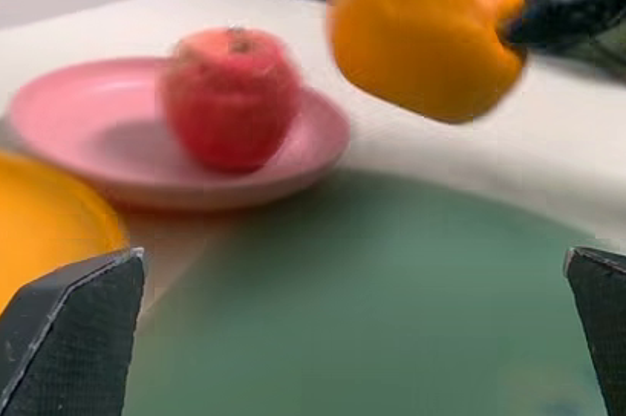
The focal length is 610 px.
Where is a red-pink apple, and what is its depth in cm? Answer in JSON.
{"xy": [228, 94], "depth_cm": 30.5}
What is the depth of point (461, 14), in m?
0.212
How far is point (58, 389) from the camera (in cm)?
6.9
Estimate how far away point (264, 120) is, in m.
0.315
